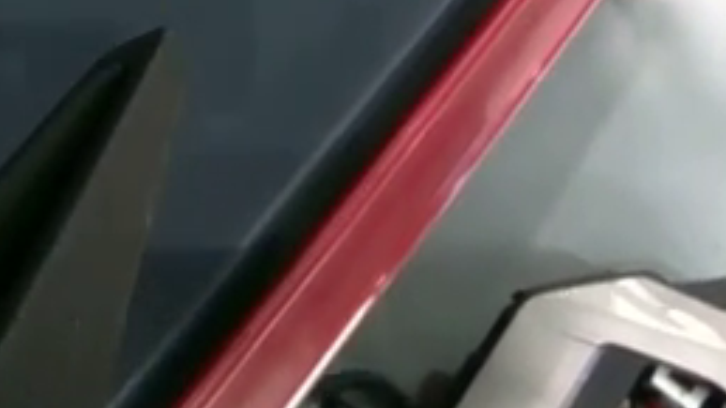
Q: Can you tell how far pixel 713,192 is from the camera? Report lengths in inches. Leave out the unit.
A: 53.4
Q: Give an estimate of the distance between pixel 437,178 and pixel 384,263. Report lengths in inches. Leave out the unit.
A: 1.0
Q: Taking depth into account, what's the distance between pixel 713,192 and pixel 673,175? Report lengths in inches. Leave out the unit.
A: 2.8
Q: Of the two, pixel 673,175 and pixel 679,316, which is closest to the camera?
A: pixel 679,316
Q: Distance from camera: which is greater, pixel 491,350 or pixel 384,263?
A: pixel 491,350
Q: how far is it pixel 721,1 to pixel 679,316
Report lengths in inches. Leave out the unit.
A: 25.3
Q: What depth does the camera see pixel 437,178 at? Report lengths in inches. Leave out the unit.
A: 9.3
